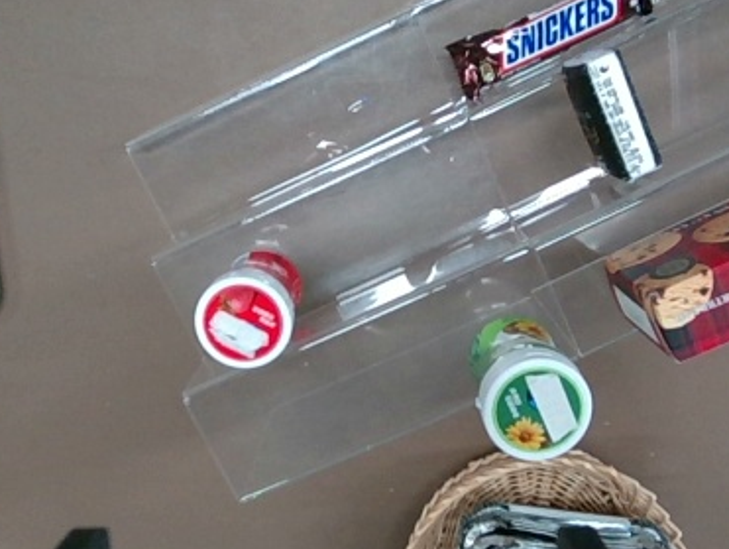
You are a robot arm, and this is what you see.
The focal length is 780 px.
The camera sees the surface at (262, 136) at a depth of 55.0cm.
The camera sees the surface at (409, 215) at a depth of 56.0cm.
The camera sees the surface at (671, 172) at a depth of 53.2cm.
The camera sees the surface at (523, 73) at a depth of 49.0cm.
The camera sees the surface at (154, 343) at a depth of 59.6cm.
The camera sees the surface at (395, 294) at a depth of 51.5cm.
